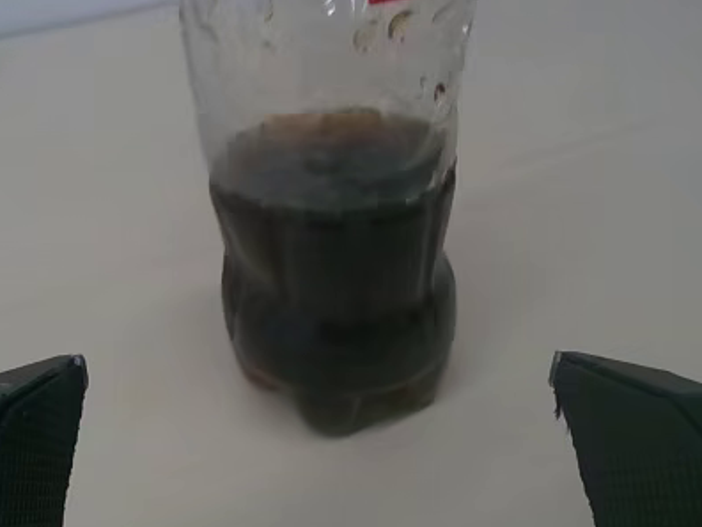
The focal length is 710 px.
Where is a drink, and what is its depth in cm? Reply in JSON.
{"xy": [335, 286], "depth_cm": 16.2}
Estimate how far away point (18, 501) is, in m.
0.07
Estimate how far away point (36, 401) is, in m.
0.08
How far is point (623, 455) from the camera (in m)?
0.09
